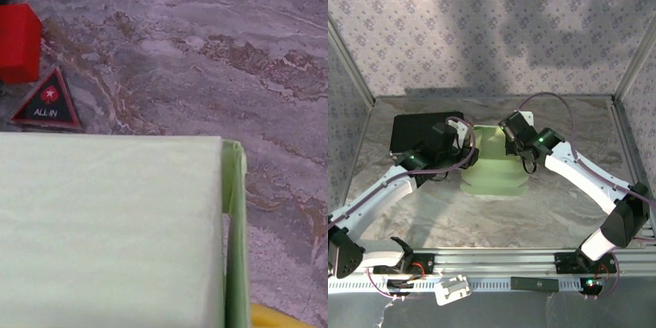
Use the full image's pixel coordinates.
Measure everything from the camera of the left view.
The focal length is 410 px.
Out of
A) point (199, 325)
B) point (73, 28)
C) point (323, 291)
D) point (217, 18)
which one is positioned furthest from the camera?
point (73, 28)

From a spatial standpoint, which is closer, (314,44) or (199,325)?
(199,325)

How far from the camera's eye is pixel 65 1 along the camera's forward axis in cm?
40.0

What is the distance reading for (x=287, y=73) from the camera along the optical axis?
33.9cm

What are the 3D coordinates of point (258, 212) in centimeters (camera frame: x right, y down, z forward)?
(7.3, 3.8, 31.1)

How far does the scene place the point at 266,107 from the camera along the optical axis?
0.333 meters

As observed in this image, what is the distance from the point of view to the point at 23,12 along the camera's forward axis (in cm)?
36.7

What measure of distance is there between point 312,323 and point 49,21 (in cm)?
34.5

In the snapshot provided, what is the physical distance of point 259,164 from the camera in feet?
1.054

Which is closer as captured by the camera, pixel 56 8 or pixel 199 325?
pixel 199 325

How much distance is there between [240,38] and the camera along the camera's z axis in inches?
14.02

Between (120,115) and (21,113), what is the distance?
0.273 feet

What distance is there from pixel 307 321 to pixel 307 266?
0.039 m

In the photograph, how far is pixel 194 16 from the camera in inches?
14.60

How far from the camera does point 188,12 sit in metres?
0.373

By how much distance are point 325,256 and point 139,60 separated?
0.744 feet

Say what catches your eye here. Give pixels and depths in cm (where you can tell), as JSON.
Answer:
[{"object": "small black-red triangle", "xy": [46, 107], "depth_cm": 36.2}, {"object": "paper box", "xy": [48, 233]}, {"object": "red block", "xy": [15, 42], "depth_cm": 36.0}]

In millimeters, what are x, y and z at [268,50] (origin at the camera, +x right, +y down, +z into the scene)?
(91, -98, 348)
